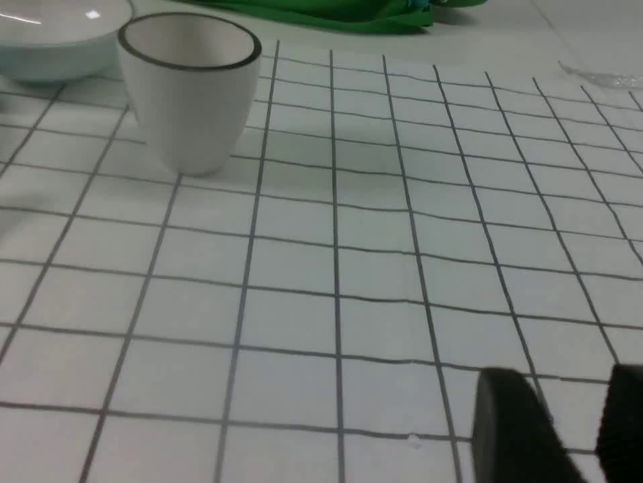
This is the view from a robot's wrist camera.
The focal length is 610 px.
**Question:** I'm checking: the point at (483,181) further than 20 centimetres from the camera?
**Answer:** yes

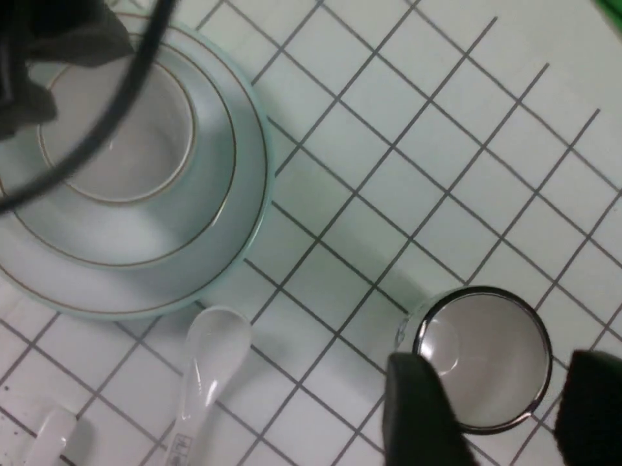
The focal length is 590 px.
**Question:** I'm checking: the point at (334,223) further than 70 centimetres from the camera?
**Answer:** no

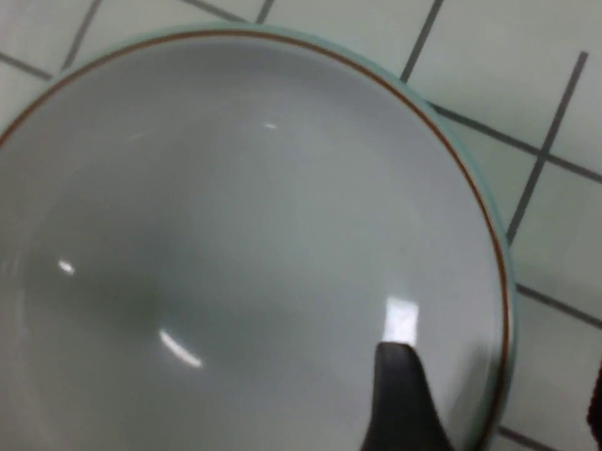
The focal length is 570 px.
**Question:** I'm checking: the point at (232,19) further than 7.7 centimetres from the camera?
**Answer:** yes

